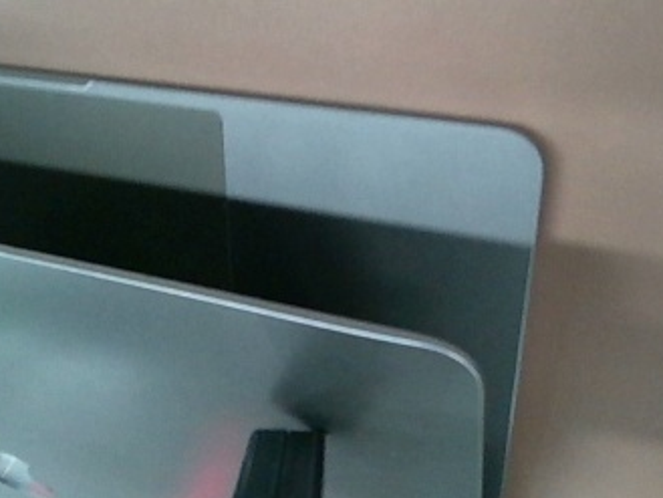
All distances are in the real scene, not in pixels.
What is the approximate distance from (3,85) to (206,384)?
4.78 inches

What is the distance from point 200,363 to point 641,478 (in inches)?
5.21

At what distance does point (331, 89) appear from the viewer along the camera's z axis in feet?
0.65

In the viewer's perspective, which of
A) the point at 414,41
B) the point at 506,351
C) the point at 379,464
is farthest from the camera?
the point at 506,351

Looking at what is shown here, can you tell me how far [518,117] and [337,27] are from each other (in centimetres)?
5.0

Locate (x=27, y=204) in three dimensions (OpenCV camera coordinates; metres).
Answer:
(-0.095, -0.014, 0.244)

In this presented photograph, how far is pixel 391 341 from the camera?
14.0cm

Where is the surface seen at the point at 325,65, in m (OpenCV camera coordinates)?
(-0.002, -0.047, 0.196)

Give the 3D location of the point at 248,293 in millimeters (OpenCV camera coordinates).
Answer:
(-24, 13, 228)

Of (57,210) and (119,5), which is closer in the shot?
(119,5)

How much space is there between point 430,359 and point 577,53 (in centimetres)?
8.2

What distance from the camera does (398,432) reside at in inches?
6.11

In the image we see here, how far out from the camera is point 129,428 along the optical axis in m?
0.19

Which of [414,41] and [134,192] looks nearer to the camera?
[414,41]

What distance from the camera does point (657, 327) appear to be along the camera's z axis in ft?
0.65

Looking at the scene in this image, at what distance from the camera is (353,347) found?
0.14 metres

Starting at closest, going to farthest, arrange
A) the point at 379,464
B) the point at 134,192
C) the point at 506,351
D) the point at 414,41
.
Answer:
the point at 379,464, the point at 414,41, the point at 506,351, the point at 134,192

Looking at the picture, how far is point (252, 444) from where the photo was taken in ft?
0.51

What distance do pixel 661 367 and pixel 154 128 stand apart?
149mm

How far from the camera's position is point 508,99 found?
0.18 m

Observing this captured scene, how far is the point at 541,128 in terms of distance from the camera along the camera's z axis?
184mm

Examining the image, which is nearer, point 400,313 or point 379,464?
point 379,464
